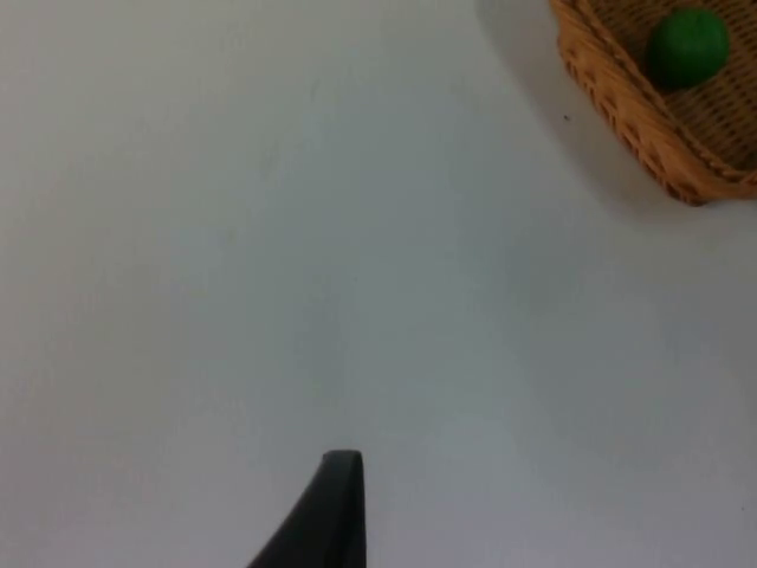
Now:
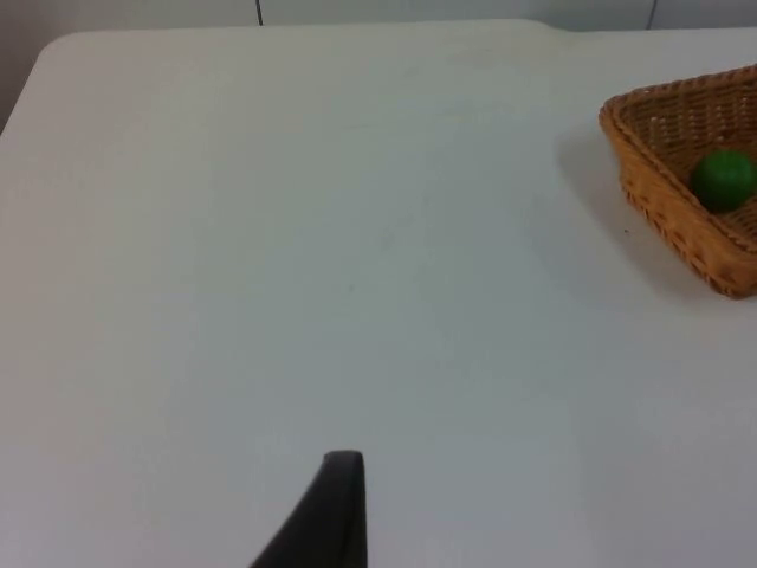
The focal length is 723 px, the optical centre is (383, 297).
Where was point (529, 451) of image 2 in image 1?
[464, 439]
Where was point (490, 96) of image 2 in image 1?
out of view
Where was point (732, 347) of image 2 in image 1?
[689, 271]
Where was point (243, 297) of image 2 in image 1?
[88, 264]
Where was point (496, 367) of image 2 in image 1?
[419, 330]
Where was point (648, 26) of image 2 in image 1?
out of view
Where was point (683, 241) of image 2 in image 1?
[636, 137]
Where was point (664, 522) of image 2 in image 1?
[615, 509]
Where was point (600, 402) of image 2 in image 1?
[542, 364]
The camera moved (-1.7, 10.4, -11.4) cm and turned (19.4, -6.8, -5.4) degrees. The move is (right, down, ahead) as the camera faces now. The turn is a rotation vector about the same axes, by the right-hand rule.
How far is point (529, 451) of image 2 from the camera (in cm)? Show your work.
Same point in image 1: (464, 439)
Lens distortion: small
With the camera's turn undone = (464, 439) rotated by (-19.4, 6.8, 5.4) degrees = (542, 743)
Disparity in y = 743 - 451 = 292 px
Pixels from centre = 743 - 297 = 446 px
Depth = (focal length * move down - pixels from centre * move ahead) / disparity = (723 * 10.4 - 446 * (-11.4)) / 292 = (7519.2 - (-5084.4)) / 292 = 12603.6 / 292 = 43.2 cm
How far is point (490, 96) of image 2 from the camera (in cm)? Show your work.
Same point in image 1: out of view, so can't triangulate
Estimated depth ≈ 65.9 cm
